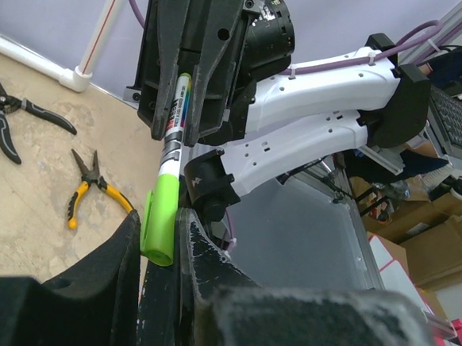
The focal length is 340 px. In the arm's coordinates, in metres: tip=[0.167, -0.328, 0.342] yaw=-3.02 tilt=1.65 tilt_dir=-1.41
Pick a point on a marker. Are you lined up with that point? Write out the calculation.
Marker: pixel (157, 226)
Going straight down, the gripper lands: below the image
Gap right in the image ≈ -0.007 m
Gap up in the image ≈ -0.014 m (measured in the arm's xy plane; from this camera angle, the point appears above the landing spot)
Image right, in the arm's axes = (cos(yaw), sin(yaw)) = (cos(-3.02), sin(-3.02)) = (-0.993, -0.121)
Image up, in the arm's axes = (-sin(yaw), cos(yaw)) = (0.121, -0.993)
Move = gap right × image right + gap up × image up = -0.007 × (-0.993, -0.121) + (-0.014) × (0.121, -0.993) = (0.005, 0.015) m
New position = tip + move = (0.167, -0.328) + (0.005, 0.015) = (0.172, -0.313) m
Length of the move = √(0.005² + 0.015²) = 0.016 m
Lined up (within 0.02 m)? 0.016 < 0.02, so yes
